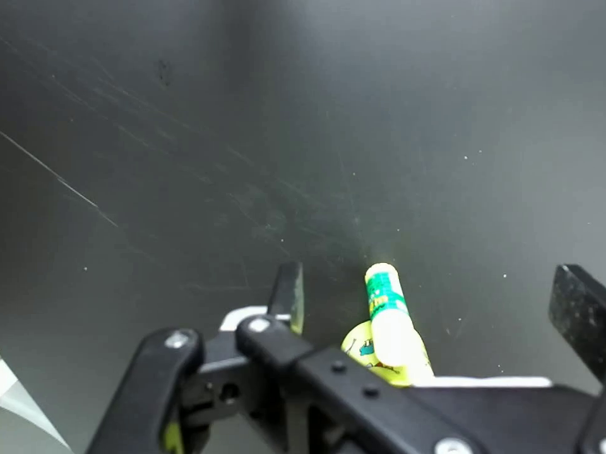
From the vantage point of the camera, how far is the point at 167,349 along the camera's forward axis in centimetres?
10.6

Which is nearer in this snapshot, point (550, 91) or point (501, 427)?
point (501, 427)

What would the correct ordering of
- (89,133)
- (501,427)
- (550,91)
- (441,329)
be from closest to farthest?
(501,427)
(550,91)
(89,133)
(441,329)

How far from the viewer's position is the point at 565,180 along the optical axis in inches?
14.94

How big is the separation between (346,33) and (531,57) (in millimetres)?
146

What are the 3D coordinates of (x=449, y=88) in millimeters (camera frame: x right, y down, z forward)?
(117, -111, 362)

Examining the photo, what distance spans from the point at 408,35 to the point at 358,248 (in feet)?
0.593

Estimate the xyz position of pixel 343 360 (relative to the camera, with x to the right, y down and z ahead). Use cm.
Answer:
(0.8, 2.7, 9.4)

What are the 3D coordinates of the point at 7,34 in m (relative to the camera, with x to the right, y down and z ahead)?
(-0.224, -0.147, 0.375)

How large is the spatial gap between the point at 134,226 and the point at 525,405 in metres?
0.388

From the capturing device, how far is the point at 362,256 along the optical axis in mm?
416

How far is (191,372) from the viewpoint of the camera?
0.343ft

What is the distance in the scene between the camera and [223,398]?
11.6 centimetres

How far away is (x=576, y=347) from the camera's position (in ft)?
0.452

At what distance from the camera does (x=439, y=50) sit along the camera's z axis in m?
0.353

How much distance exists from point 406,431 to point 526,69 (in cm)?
35.9

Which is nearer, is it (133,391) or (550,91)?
(133,391)

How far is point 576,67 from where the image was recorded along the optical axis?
349mm

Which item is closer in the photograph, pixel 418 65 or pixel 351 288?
pixel 418 65

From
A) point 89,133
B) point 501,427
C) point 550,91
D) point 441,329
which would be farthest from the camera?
point 441,329

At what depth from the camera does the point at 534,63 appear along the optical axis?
0.350 meters

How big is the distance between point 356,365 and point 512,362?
1.372 feet

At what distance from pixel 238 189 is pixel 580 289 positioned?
30.7cm
